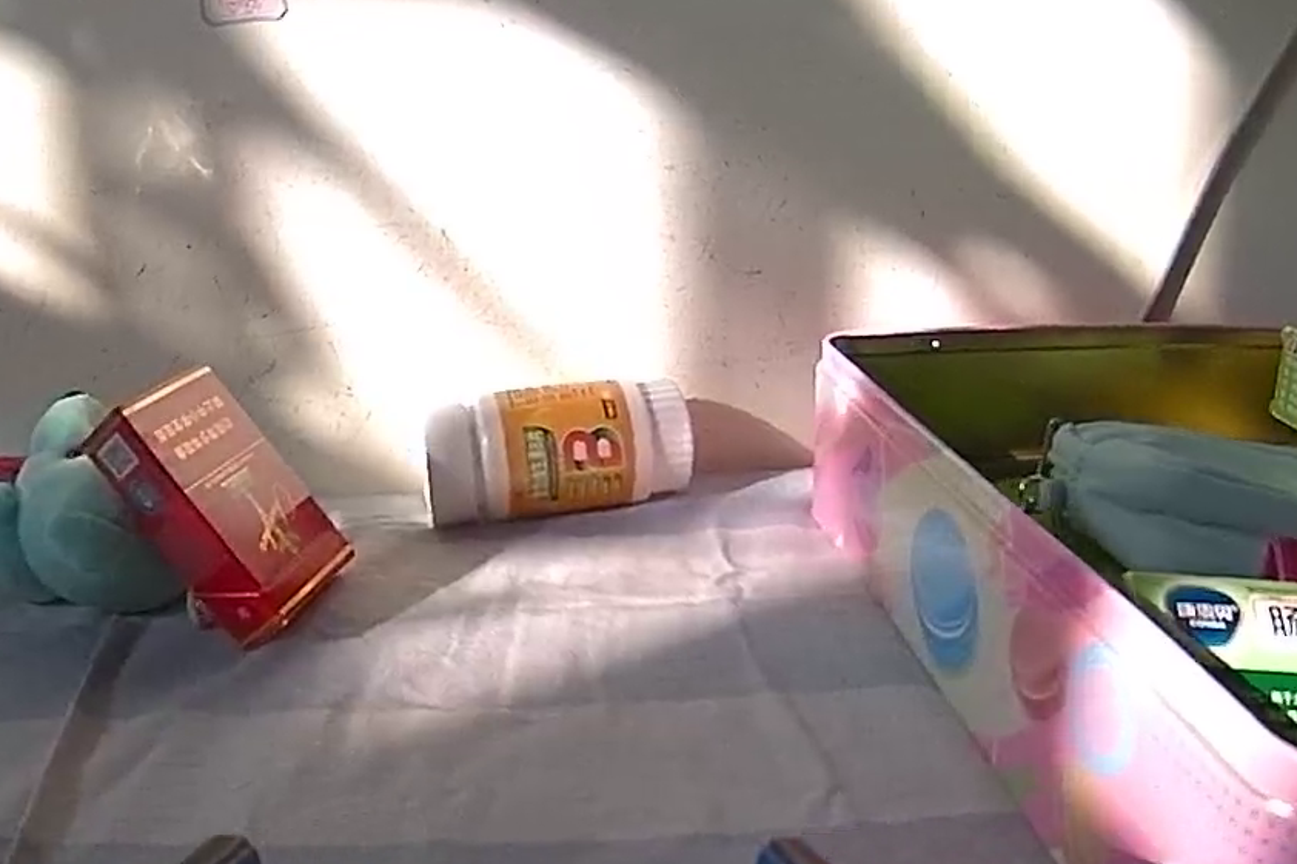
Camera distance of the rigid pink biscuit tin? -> About 19.3 cm.
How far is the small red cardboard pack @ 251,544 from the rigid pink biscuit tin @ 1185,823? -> About 28.4 cm.
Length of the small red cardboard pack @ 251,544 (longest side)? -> About 8.7 cm.
